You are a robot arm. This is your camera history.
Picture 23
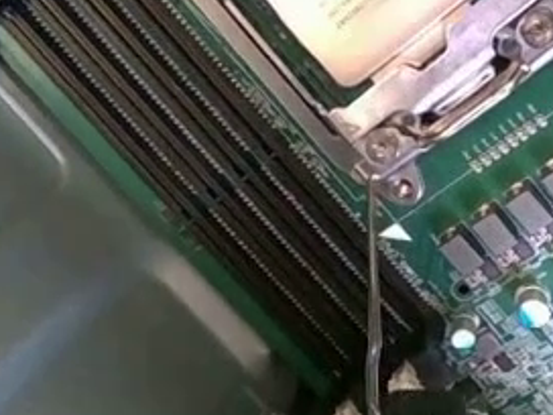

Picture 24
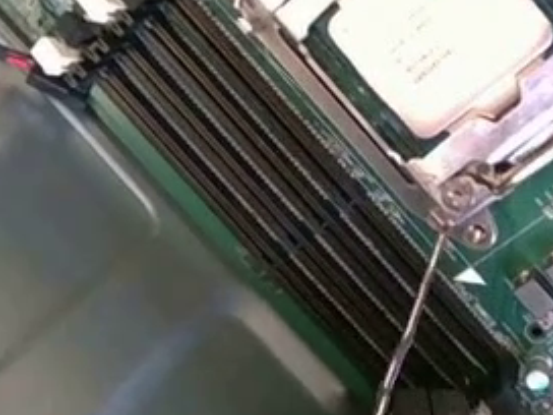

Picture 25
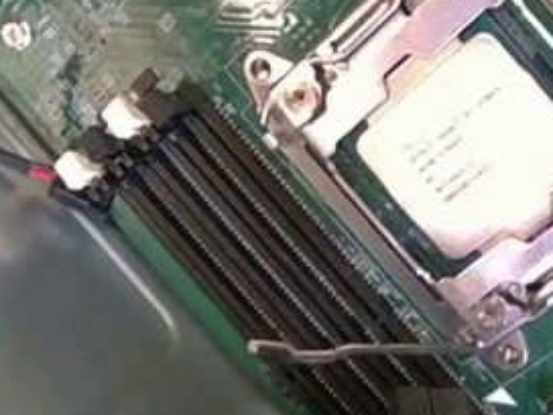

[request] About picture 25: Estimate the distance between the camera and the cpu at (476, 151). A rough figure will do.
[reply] 18 cm.
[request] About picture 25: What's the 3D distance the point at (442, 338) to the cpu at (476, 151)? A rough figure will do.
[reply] 5 cm.
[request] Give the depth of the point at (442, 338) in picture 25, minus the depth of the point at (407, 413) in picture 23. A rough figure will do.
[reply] 7 cm.
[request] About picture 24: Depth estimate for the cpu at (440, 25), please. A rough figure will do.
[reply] 18 cm.
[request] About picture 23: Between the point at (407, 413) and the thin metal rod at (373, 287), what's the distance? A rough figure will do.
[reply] 8 cm.
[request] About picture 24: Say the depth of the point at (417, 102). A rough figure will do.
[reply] 19 cm.
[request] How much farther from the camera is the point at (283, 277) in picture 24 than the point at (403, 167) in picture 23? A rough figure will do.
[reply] 3 cm.
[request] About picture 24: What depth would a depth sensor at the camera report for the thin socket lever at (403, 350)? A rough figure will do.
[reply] 22 cm.
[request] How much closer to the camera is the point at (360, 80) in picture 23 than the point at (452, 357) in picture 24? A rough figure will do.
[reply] 3 cm.
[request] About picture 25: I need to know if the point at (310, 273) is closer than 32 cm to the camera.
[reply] Yes.
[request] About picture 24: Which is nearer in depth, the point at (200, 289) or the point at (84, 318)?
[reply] The point at (84, 318).
